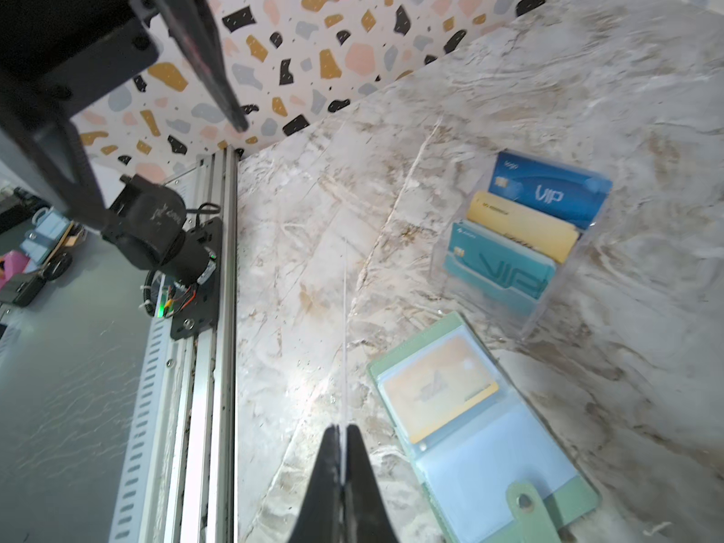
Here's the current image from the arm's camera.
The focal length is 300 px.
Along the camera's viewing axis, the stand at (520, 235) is twenty-eight centimetres out.
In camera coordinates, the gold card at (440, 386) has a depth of twenty-seven centimetres.
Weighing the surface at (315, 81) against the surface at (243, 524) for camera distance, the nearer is the surface at (243, 524).
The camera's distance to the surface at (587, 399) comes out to twenty-five centimetres.
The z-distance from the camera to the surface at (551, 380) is twenty-six centimetres.
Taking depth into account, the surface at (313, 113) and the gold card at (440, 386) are fifty-seven centimetres apart.
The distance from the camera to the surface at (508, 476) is twenty-three centimetres.
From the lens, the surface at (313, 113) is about sixty-four centimetres away.
